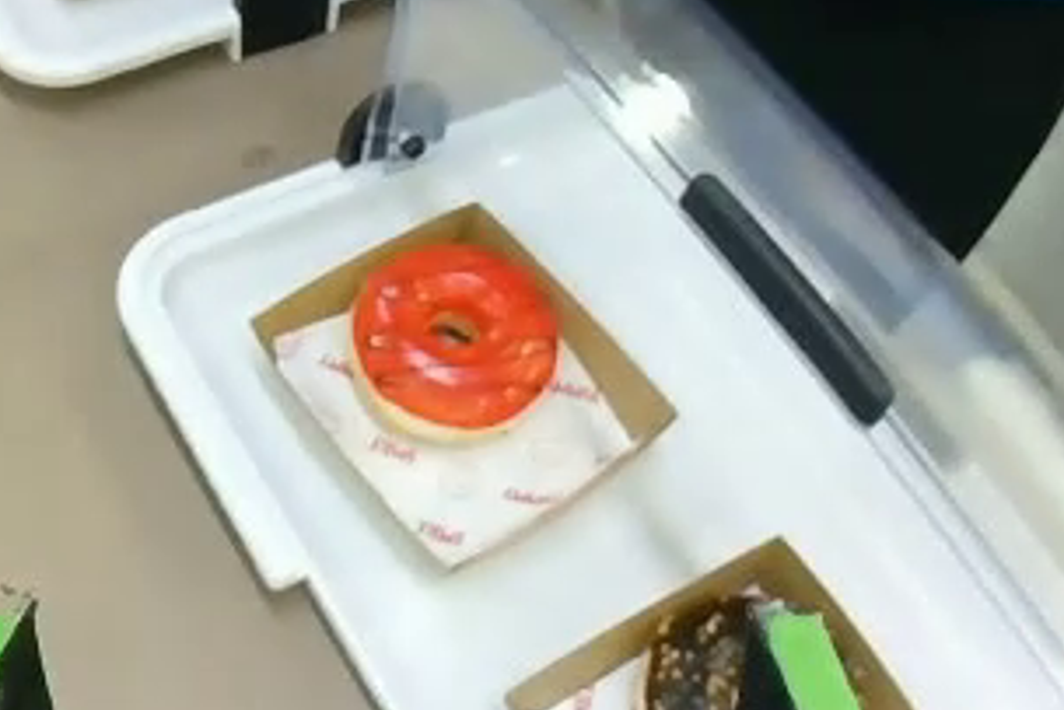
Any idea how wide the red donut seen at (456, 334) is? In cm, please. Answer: Looks like 8.7 centimetres.
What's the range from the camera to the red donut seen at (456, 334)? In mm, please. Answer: The camera is 557 millimetres from the red donut seen at (456, 334).
